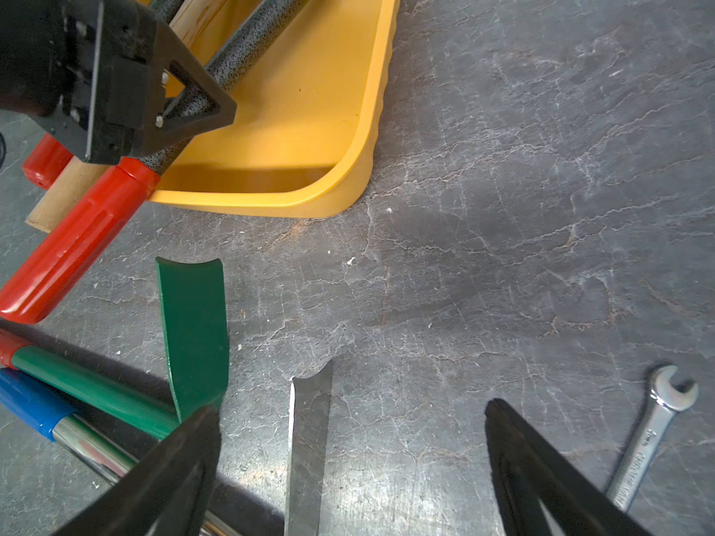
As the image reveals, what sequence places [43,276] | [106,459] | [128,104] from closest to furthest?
[128,104] → [43,276] → [106,459]

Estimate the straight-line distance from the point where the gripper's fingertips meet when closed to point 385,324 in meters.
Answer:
0.132

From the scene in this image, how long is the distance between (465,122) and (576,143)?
0.077 m

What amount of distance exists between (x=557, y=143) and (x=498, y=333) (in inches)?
5.27

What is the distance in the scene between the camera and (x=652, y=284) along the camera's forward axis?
0.618 feet

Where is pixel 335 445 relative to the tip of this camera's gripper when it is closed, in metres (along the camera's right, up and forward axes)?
(-0.014, -0.072, 0.124)

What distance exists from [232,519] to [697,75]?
0.438 metres

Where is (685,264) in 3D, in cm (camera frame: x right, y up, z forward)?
(19.6, 0.2, 18.6)

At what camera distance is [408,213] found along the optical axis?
0.237 metres

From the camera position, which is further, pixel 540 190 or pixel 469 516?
pixel 540 190

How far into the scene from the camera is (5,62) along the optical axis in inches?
4.58

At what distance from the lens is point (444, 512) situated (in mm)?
196

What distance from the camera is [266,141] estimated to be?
283mm

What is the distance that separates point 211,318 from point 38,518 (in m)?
0.268

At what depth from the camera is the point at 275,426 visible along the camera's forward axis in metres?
0.235

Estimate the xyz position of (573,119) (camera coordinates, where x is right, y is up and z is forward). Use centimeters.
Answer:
(15.4, 10.0, 21.8)

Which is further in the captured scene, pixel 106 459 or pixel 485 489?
pixel 106 459

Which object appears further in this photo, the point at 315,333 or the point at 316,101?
the point at 316,101

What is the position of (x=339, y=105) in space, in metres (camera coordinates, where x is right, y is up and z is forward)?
(-0.017, 0.138, 0.268)

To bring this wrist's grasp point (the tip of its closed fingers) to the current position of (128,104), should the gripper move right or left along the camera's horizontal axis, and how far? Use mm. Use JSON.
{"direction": "left", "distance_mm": 111}

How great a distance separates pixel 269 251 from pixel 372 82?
0.152 m

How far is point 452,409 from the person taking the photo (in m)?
0.205

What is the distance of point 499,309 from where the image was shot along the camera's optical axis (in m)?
0.208

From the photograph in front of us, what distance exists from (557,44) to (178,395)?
0.366 meters

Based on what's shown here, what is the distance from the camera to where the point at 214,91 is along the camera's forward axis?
201 millimetres

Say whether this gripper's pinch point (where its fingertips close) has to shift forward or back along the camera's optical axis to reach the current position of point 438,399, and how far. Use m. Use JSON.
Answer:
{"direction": "forward", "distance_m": 0.112}

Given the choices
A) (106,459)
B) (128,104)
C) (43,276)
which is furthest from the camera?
(106,459)
